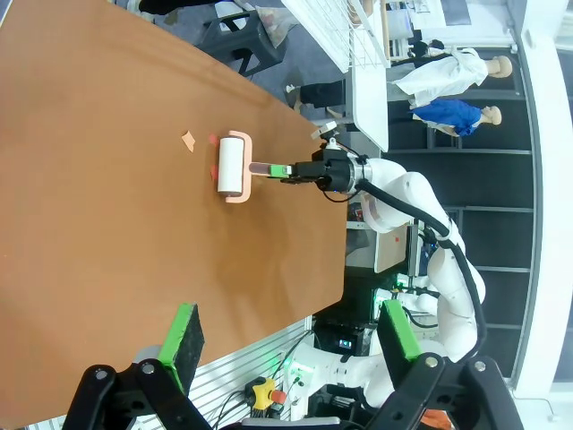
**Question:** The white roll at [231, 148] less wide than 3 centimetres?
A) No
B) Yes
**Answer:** A

